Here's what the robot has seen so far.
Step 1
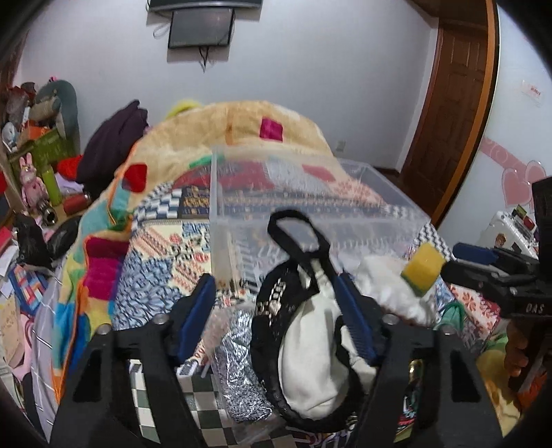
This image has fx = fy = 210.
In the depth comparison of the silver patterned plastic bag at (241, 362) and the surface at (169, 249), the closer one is the silver patterned plastic bag at (241, 362).
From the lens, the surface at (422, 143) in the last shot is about 169.5 cm away.
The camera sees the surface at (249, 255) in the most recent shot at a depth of 17.5 cm.
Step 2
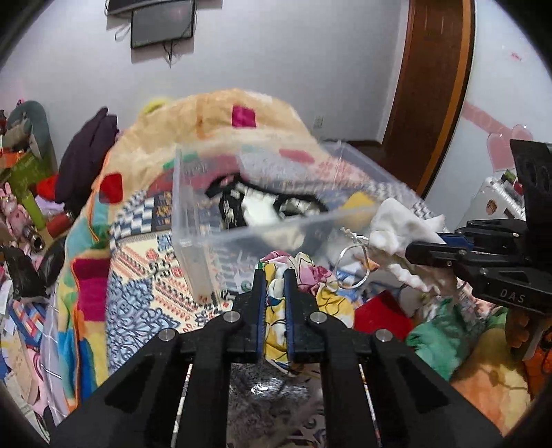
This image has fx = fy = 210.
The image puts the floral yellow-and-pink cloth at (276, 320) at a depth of 10.6 cm.
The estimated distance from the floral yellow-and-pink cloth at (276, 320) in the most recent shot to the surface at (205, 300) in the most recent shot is 9.5 cm.
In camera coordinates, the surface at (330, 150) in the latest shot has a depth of 32.2 cm.
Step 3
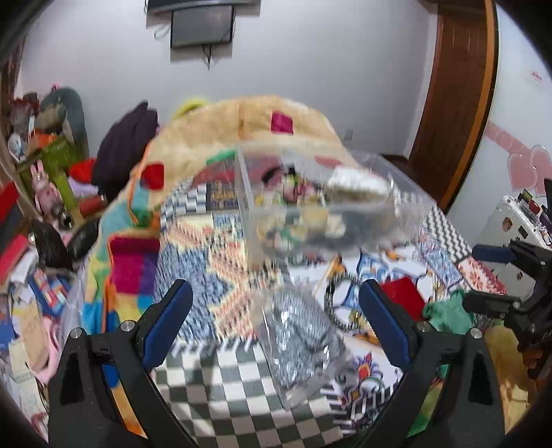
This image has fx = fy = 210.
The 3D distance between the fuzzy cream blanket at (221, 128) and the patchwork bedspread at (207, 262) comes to 56.4 cm.
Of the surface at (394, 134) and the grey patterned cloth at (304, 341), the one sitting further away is the surface at (394, 134).
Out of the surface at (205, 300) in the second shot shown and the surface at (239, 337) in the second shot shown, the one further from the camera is the surface at (205, 300) in the second shot shown.
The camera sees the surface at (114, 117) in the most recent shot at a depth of 106.2 cm.
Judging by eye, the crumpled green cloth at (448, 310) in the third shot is 13.3 cm from the camera.
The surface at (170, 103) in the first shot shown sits 115.9 cm from the camera.
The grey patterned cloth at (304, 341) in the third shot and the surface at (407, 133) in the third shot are 248.2 cm apart.
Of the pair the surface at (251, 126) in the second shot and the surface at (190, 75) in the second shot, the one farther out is the surface at (190, 75) in the second shot.
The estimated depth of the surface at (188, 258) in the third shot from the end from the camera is 20.4 cm.
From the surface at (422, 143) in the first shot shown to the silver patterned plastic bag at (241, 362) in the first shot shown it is 237.7 cm.
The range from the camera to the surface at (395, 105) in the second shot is 170.4 cm.
